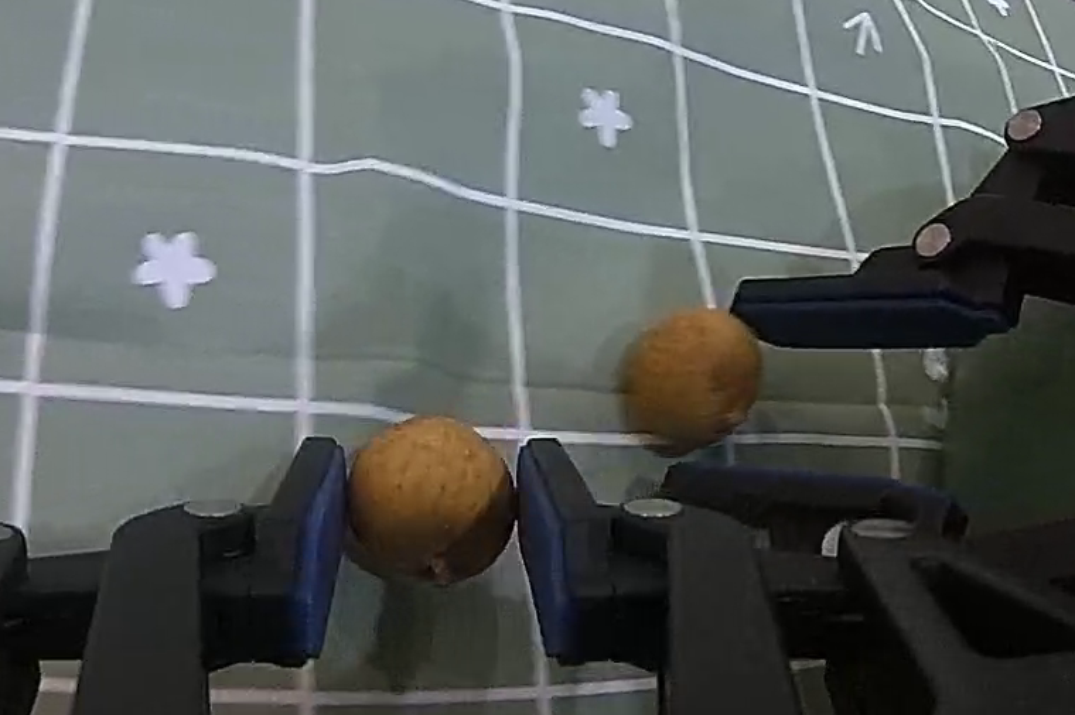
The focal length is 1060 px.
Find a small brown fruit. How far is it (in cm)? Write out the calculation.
Position in the image: (434, 505)
Edge pixels: (424, 579), (440, 418)
Apparent span = sqrt((440 - 424)^2 + (579 - 418)^2) = 162 px
Real span: about 2.3 cm
Depth = focal length * real span / apparent span = 1060 * 2.3 / 162 = 15.0 cm
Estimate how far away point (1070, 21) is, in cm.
37.2
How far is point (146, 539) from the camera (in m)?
0.099
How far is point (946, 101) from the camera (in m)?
0.299
